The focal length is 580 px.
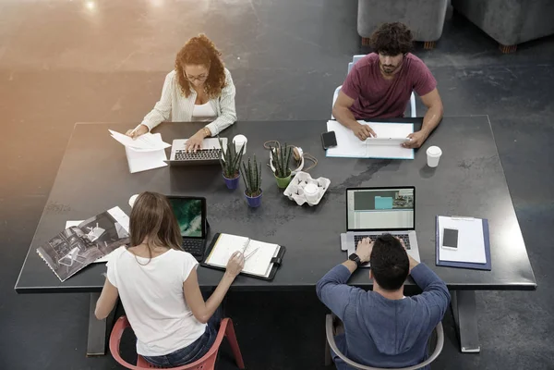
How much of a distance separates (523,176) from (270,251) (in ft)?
7.64

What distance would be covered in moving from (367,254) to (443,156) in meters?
0.88

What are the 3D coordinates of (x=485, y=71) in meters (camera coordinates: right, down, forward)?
(1.84, -1.00, 5.12)

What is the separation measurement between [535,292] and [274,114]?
2.45m

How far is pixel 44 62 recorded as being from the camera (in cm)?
565

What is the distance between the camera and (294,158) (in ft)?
10.3

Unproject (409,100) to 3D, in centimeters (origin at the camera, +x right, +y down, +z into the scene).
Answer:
(84, -54, 369)

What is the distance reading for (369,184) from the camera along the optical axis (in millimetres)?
2988

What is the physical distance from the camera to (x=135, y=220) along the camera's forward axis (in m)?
2.34

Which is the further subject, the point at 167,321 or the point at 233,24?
the point at 233,24

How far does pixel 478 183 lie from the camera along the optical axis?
2.96 meters

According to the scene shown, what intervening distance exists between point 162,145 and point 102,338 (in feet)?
3.66

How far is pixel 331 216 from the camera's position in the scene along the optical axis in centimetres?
282

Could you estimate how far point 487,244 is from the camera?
262 centimetres

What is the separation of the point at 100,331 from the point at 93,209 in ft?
2.45

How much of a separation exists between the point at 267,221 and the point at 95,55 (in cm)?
368

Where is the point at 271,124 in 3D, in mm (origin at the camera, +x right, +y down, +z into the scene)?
(-30, -354, 3400)

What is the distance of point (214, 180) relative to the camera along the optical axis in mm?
3074

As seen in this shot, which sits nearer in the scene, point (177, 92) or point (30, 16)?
point (177, 92)

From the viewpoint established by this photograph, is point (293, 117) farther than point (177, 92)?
Yes

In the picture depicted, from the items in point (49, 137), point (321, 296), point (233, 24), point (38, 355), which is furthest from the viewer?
point (233, 24)

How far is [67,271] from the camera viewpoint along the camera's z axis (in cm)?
264

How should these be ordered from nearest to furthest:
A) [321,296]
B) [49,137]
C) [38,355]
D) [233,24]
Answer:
1. [321,296]
2. [38,355]
3. [49,137]
4. [233,24]
